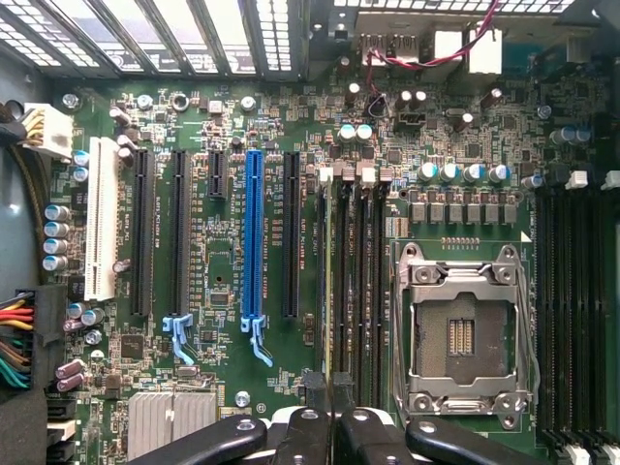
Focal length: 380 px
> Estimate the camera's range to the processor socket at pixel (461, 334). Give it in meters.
0.214
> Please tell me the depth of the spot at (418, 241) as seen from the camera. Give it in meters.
0.218
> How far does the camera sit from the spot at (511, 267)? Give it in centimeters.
21.4
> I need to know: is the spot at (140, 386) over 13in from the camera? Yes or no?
no
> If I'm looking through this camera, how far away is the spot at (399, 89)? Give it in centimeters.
22.0
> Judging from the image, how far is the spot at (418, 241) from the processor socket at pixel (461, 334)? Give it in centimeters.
5.8
